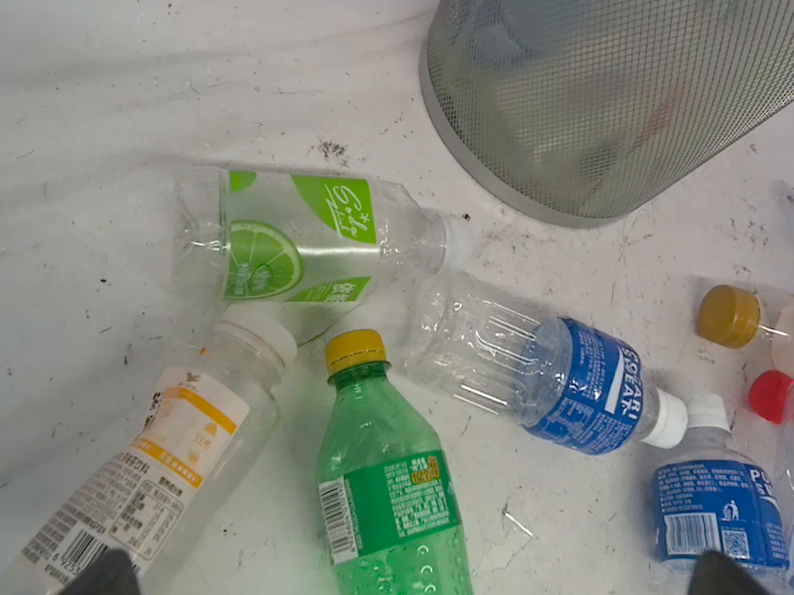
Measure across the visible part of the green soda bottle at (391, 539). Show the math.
Actual span ≈ 5.7 cm
Edges: (329, 550), (462, 527)
Span in the image = √((462 - 329)² + (550 - 527)²) = 135 px
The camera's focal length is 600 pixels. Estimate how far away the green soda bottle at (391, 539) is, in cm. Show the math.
Distance from the camera = focal length × actual span / span in the image = 600 × 5.7 / 135 = 25.3 cm
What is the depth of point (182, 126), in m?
0.358
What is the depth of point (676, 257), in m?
0.466
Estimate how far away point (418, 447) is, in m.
0.266
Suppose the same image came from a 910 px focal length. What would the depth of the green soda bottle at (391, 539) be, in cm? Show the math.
Distance from the camera = focal length × actual span / span in the image = 910 × 5.7 / 135 = 38.4 cm
